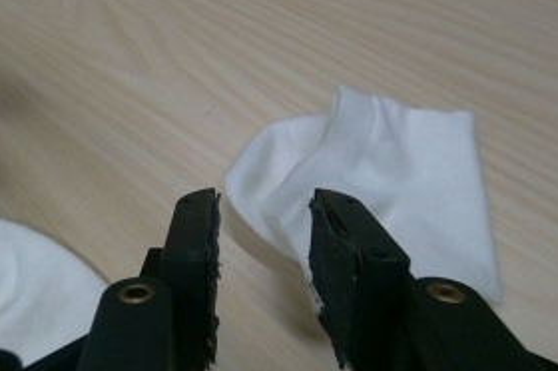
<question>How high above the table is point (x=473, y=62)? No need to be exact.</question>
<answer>0 millimetres.</answer>
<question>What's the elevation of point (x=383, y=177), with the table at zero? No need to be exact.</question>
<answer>16 millimetres.</answer>
